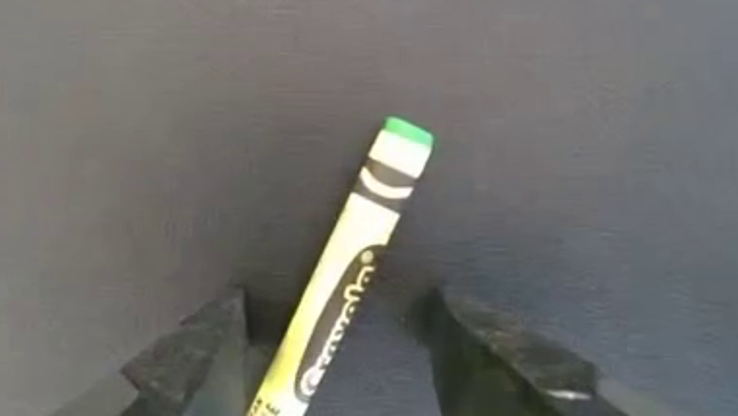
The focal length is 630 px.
depth reading for pixel (268, 383) = 10.5 centimetres
point-to-point distance pixel (356, 34)–pixel (144, 102) = 3.6 centimetres
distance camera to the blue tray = can't see any blue tray
